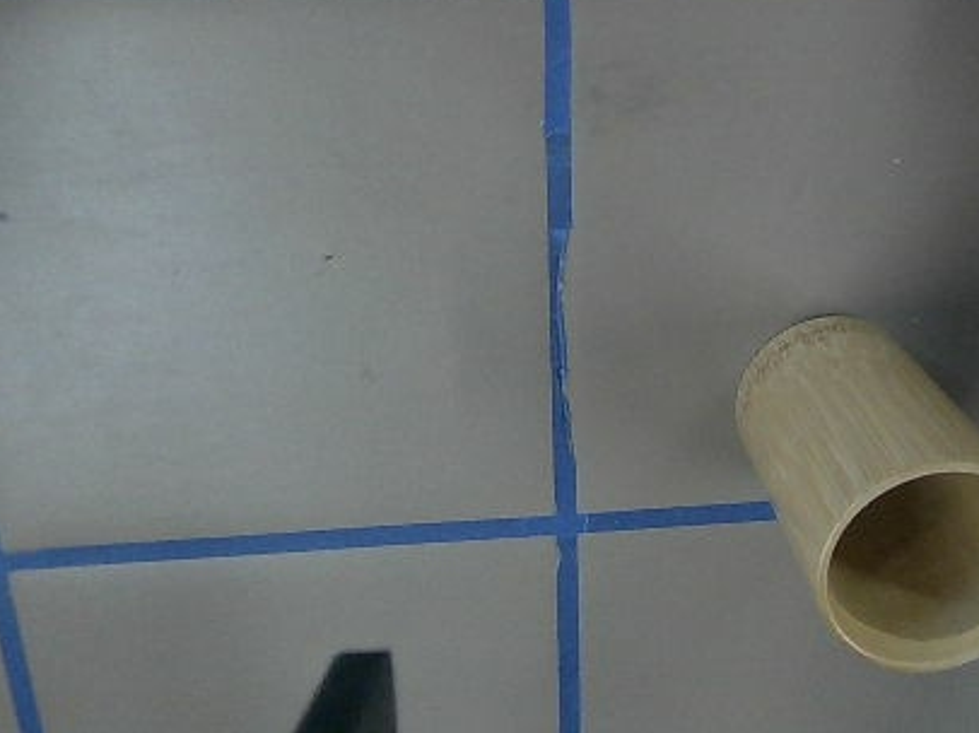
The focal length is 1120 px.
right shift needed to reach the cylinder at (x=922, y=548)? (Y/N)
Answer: Y
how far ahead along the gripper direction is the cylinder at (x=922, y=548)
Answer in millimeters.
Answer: Roughly 272 mm.
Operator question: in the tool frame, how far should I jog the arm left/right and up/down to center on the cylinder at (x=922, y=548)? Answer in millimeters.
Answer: Right 106 mm, then down 81 mm.
